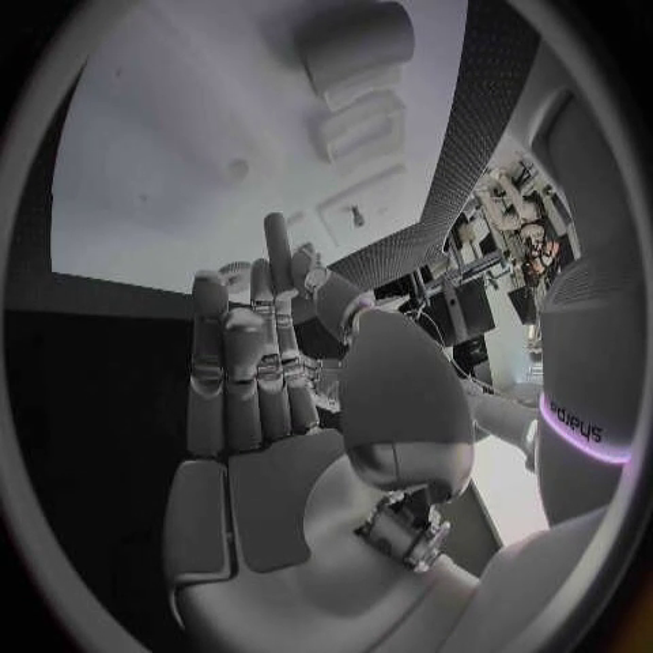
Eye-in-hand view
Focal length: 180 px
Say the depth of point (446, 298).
1.116 m
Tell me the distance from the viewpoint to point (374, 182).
0.181 m
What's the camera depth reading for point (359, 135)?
0.122 m
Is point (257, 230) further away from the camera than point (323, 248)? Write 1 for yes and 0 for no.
0
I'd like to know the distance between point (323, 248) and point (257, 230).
0.120 m
